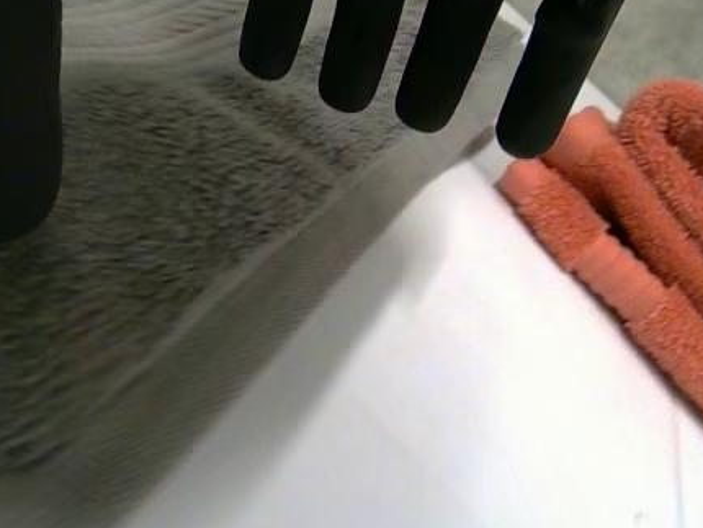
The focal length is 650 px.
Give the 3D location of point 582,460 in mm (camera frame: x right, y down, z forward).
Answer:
(62, 53, 186)

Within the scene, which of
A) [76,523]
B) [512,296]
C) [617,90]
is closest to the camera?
[76,523]

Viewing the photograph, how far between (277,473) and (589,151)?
0.613 ft

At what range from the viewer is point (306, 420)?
0.13 meters

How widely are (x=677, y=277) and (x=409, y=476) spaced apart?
15.7 centimetres

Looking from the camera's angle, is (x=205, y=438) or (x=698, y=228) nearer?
(x=205, y=438)

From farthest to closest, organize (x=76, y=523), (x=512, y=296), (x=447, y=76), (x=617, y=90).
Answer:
(x=617, y=90) → (x=512, y=296) → (x=447, y=76) → (x=76, y=523)

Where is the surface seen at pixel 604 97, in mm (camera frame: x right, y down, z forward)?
(231, -154, 601)

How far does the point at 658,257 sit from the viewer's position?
249 millimetres

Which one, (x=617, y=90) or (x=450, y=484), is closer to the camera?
(x=450, y=484)

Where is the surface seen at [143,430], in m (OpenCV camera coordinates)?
(-0.034, 0.027, 0.106)

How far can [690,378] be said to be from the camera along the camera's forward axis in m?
0.24

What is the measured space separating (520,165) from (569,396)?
0.323 feet

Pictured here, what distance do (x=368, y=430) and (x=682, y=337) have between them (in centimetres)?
15.3

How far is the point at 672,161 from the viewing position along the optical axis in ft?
0.80

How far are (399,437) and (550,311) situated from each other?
0.10m

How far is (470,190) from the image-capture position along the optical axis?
0.25 meters

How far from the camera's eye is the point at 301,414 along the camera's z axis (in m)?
0.13

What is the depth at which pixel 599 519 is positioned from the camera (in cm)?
17.6

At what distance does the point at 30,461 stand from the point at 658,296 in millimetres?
221

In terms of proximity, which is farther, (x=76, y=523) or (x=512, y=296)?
(x=512, y=296)

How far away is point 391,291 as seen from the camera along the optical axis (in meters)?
0.17

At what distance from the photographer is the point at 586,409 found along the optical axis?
8.01 inches
